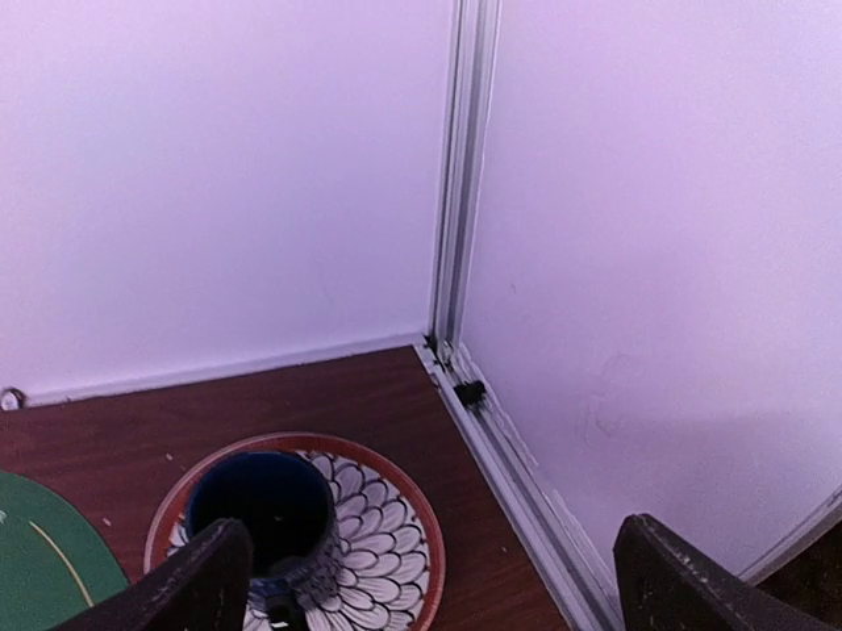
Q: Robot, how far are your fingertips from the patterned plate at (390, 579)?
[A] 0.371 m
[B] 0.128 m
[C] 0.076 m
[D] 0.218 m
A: [D]
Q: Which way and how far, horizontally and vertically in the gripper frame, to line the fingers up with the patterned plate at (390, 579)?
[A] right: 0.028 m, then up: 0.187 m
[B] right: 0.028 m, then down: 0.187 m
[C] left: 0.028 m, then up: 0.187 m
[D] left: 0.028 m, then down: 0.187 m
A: [D]
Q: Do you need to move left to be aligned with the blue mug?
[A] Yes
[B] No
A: [A]
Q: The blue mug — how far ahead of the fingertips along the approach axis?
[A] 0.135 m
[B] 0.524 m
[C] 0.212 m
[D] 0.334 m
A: [A]
